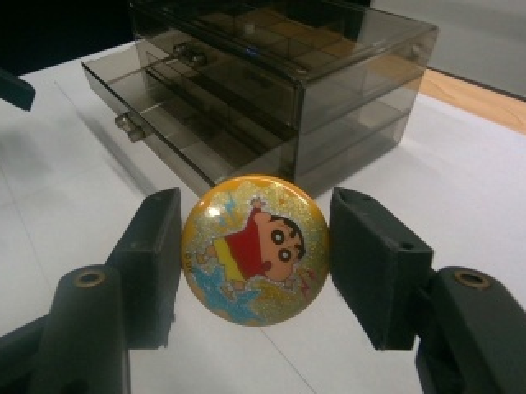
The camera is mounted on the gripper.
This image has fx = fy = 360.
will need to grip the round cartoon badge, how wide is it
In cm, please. Approx. 4 centimeters.
